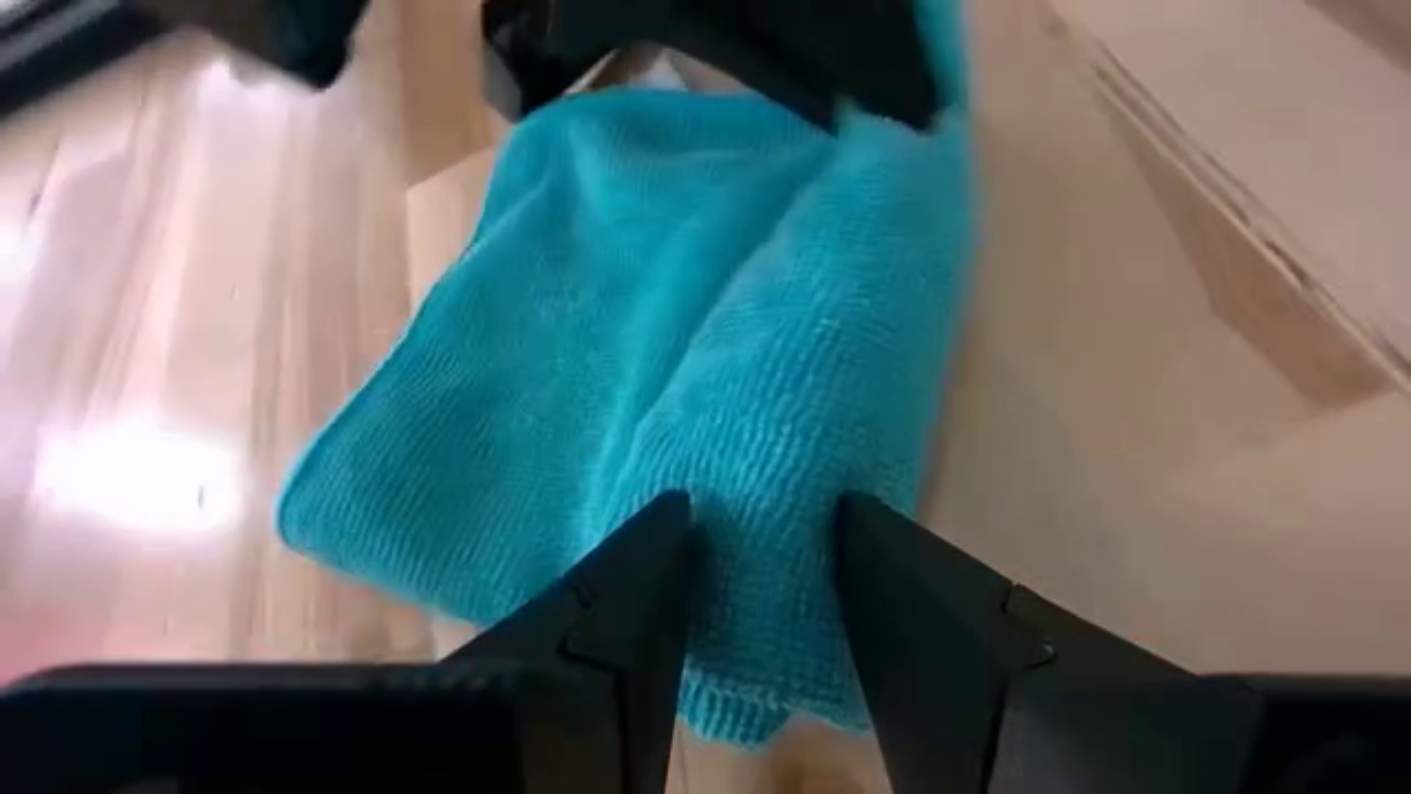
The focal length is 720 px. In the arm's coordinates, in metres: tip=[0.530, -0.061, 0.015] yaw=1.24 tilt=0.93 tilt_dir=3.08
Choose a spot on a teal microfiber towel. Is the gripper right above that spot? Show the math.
Teal microfiber towel: pixel (609, 376)
Spot straight below the gripper: (777, 528)
Offset right in the image ≈ -0.040 m
Offset up in the image ≈ 0.045 m
Image right, in the arm's axes = (cos(yaw), sin(yaw)) = (cos(1.24), sin(1.24)) = (0.325, 0.946)
Image up, in the arm's axes = (-sin(yaw), cos(yaw)) = (-0.946, 0.325)
Move = offset right × image right + offset up × image up = -0.040 × (0.325, 0.946) + 0.045 × (-0.946, 0.325) = (-0.056, -0.023) m
New position = tip + move = (0.530, -0.061) + (-0.056, -0.023) = (0.474, -0.084) m
Distance to move = √((-0.056)² + (-0.023)²) = 0.061 m
Lined up (within 0.02 m)? 0.061 ≥ 0.02, so no
